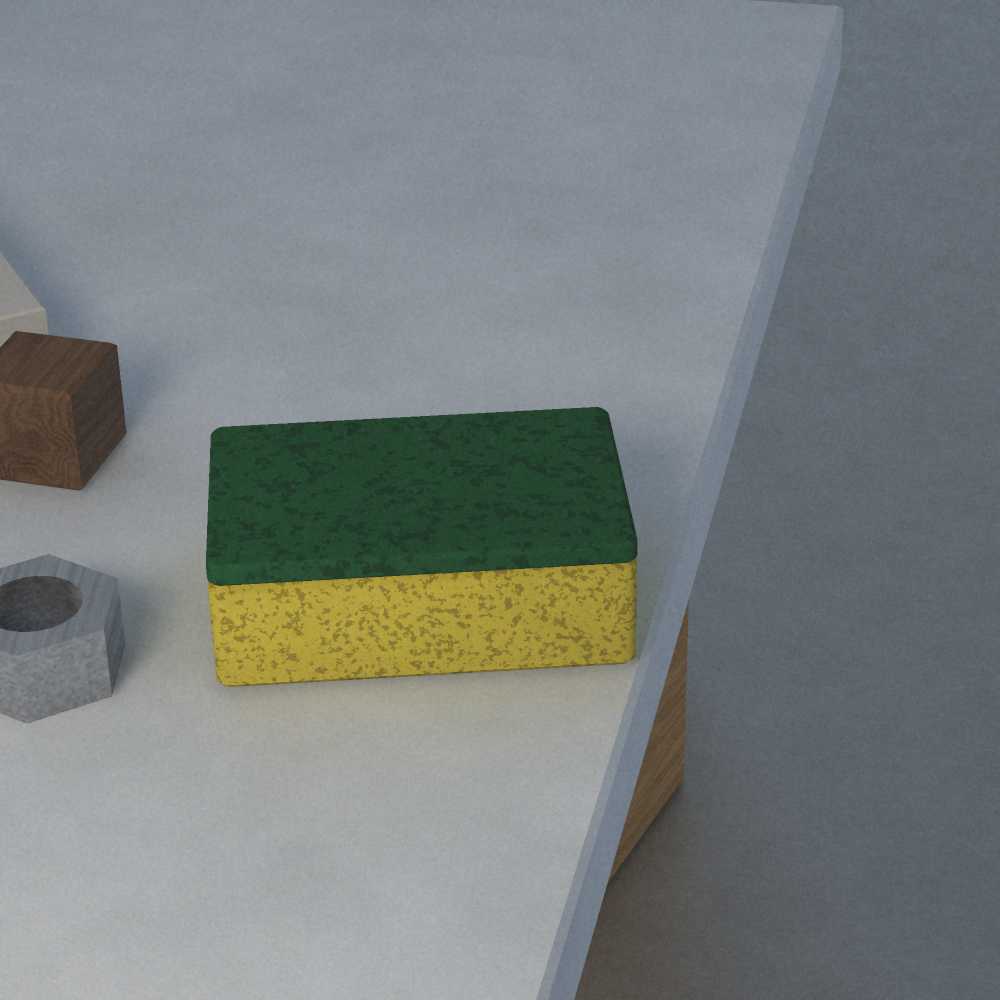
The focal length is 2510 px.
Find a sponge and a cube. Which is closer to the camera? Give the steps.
Sponge: at (419, 547), depth ≈ 60.7 cm
Cube: at (58, 409), depth ≈ 68.8 cm
Comparison: 60.7 < 68.8
Closer to the camera: sponge
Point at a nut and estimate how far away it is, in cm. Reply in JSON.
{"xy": [57, 637], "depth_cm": 60.6}
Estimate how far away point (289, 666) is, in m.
0.618
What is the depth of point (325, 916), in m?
0.550
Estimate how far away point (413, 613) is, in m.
0.613
